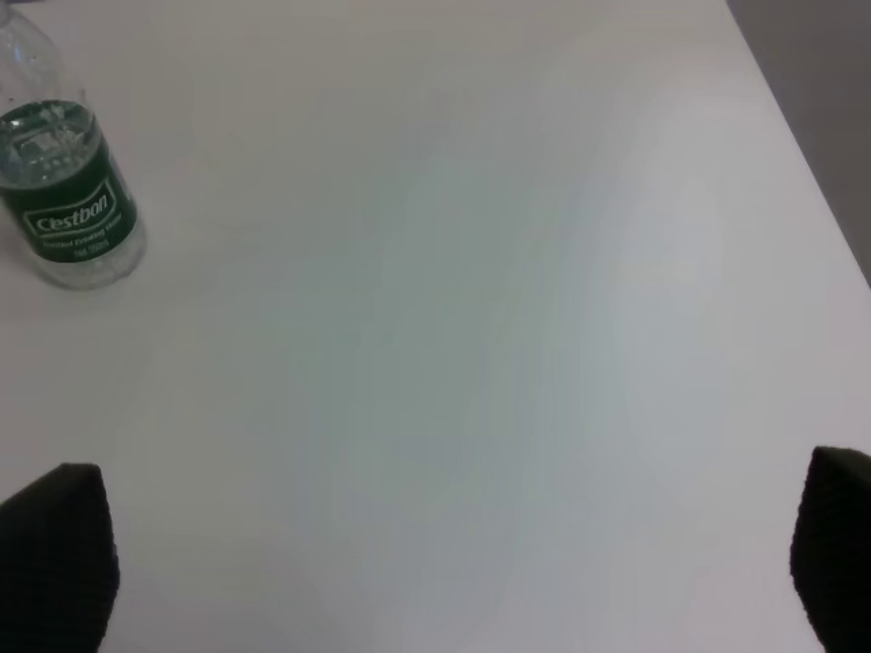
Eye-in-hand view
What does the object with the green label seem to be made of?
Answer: It seems to be made of clear plastic.
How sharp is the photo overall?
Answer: Slightly soft and grainy
quick check: the bottle at (68, 197) left or right of the tool tip
Answer: left
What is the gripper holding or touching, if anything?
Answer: Nothing
